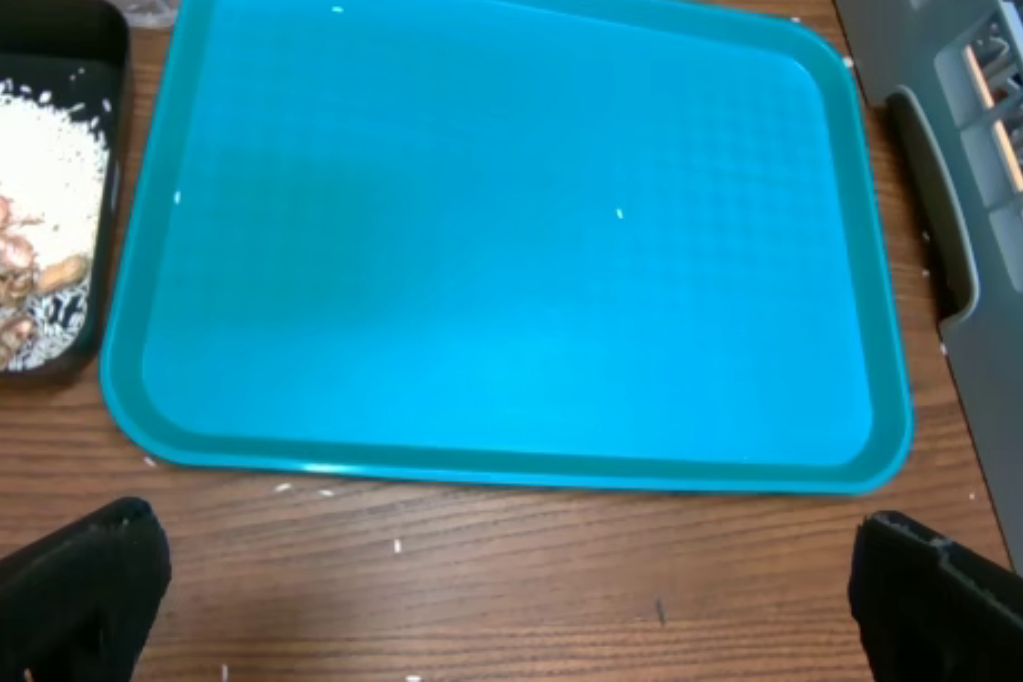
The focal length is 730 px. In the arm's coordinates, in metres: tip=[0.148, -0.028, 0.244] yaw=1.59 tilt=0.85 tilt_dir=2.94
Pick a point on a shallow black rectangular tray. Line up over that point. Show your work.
Shallow black rectangular tray: at (50, 34)
Where the gripper would land: (374, 551)
Gap right in the picture ≈ -0.176 m
Gap up in the picture ≈ 0.236 m
Picture right, in the arm's axes = (cos(yaw), sin(yaw)) = (cos(1.59), sin(1.59)) = (-0.019, 1.000)
Picture up, in the arm's axes = (-sin(yaw), cos(yaw)) = (-1.000, -0.019)
Move = gap right × picture right + gap up × picture up = -0.176 × (-0.019, 1.000) + 0.236 × (-1.000, -0.019) = (-0.233, -0.180) m
Target = tip + move = (0.148, -0.028) + (-0.233, -0.180) = (-0.085, -0.208) m
Distance to move = √((-0.233)² + (-0.180)²) = 0.294 m
Lined up already (within 0.02 m)? 0.294 ≥ 0.02, so no
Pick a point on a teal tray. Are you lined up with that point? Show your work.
Teal tray: at (504, 255)
Where the gripper would land: (374, 551)
Gap right in the picture ≈ 0.058 m
Gap up in the picture ≈ 0.149 m
Picture right, in the arm's axes = (cos(yaw), sin(yaw)) = (cos(1.59), sin(1.59)) = (-0.019, 1.000)
Picture up, in the arm's axes = (-sin(yaw), cos(yaw)) = (-1.000, -0.019)
Move = gap right × picture right + gap up × picture up = 0.058 × (-0.019, 1.000) + 0.149 × (-1.000, -0.019) = (-0.150, 0.055) m
Target = tip + move = (0.148, -0.028) + (-0.150, 0.055) = (-0.002, 0.027) m
Distance to move = √((-0.150)² + 0.055²) = 0.160 m
Lined up (within 0.02 m)? 0.160 ≥ 0.02, so no
